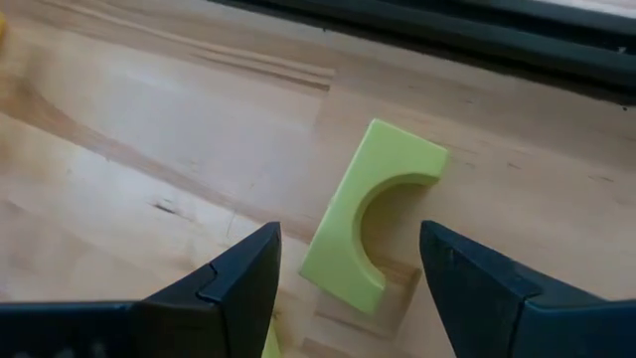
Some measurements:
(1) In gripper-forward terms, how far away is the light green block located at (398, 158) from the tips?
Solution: 0.4in.
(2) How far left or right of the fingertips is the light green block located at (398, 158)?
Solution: Right: 0.6in.
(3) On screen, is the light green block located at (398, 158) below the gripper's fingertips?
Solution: No.
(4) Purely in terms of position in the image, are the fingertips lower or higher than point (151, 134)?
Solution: Lower.
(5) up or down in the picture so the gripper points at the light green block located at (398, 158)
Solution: Up.
